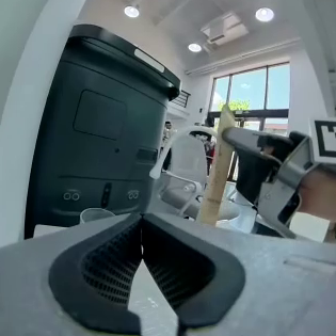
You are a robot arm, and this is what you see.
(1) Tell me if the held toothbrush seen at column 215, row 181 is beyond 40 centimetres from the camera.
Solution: No
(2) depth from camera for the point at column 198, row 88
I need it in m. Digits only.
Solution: 6.257
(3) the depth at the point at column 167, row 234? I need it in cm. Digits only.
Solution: 9.0
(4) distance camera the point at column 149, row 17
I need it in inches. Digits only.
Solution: 160.3
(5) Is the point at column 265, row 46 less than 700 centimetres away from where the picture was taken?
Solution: Yes
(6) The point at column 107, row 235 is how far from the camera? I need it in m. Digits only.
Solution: 0.081
